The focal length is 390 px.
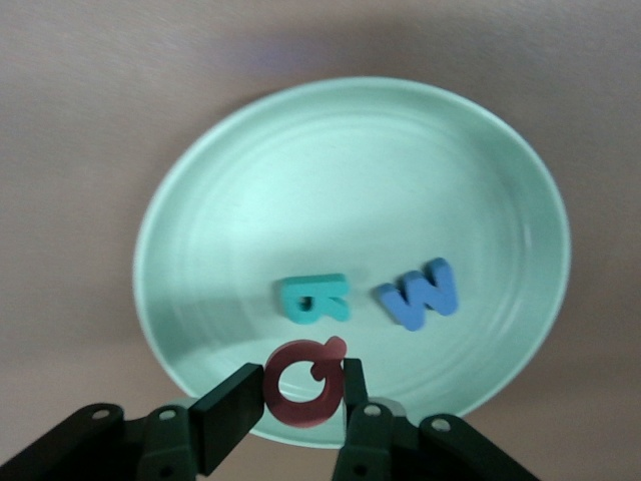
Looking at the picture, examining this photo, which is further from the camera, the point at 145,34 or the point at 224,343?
the point at 224,343

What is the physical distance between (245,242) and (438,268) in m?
0.097

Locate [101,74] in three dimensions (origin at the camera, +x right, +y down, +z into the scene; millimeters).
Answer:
(-90, -69, 156)

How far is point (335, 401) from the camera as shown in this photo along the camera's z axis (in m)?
0.146

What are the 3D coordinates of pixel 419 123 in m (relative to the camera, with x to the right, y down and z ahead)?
(0.041, -0.052, 0.165)

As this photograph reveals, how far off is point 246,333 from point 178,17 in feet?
0.499

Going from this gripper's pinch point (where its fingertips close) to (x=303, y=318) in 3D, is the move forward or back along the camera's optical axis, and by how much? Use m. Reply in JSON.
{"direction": "forward", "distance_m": 0.037}

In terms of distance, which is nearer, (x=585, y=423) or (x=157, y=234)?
(x=157, y=234)

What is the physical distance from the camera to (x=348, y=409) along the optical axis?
124 mm

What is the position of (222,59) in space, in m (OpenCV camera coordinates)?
(-0.041, -0.076, 0.157)

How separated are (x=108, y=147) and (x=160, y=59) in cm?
4.5

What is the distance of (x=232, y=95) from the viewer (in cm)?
16.4

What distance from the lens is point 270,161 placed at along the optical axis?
0.173 metres

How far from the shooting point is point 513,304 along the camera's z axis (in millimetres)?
204

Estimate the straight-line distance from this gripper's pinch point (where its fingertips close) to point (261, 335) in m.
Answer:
0.058

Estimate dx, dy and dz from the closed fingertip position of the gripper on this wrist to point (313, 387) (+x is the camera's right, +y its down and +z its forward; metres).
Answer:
(0.005, 0.023, 0.068)

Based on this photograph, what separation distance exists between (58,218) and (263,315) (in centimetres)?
10.9

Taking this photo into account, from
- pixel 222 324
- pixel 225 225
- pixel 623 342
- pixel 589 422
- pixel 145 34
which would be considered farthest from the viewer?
pixel 589 422

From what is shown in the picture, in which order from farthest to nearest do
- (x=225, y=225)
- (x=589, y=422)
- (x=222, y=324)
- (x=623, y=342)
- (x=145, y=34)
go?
(x=589, y=422)
(x=623, y=342)
(x=222, y=324)
(x=225, y=225)
(x=145, y=34)

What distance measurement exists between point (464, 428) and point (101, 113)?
179 millimetres

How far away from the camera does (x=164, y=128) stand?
167 millimetres

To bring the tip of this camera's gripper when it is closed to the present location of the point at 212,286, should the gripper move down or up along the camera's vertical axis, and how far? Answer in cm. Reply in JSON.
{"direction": "up", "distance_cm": 4.1}

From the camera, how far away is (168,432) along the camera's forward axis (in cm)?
10.5

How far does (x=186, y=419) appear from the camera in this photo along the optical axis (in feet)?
0.365

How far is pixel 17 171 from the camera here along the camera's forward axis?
170 millimetres

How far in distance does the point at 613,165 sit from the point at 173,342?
235mm
